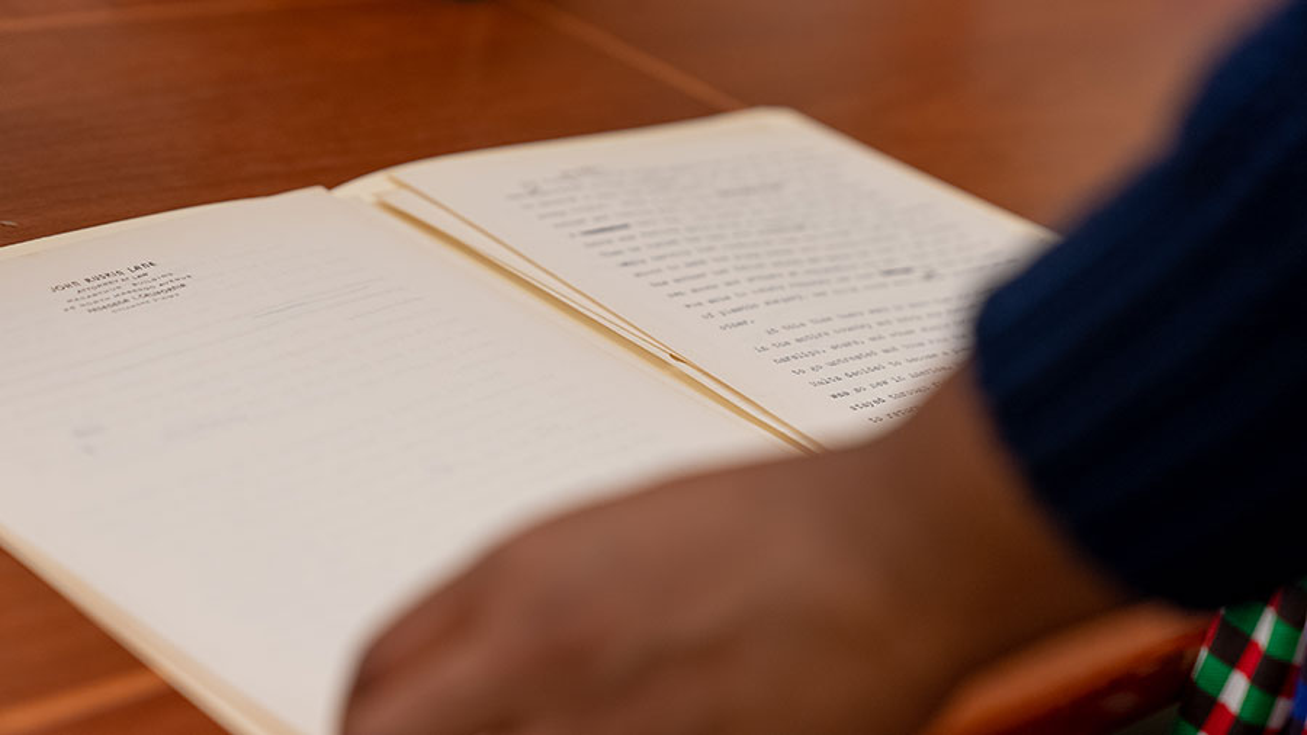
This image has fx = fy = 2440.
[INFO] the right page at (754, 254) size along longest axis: 25cm.
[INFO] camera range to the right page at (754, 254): 103cm.
